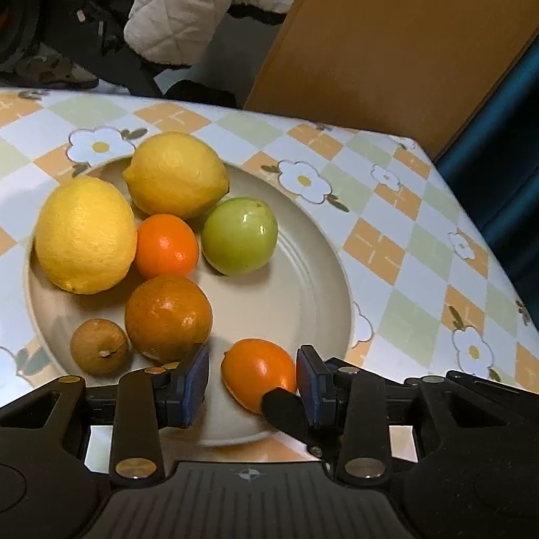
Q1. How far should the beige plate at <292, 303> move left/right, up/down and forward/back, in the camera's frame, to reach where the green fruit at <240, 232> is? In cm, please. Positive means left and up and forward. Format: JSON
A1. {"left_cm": 3.4, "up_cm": 4.4, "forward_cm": -3.3}

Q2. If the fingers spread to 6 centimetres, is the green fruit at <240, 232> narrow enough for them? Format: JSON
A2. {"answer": true}

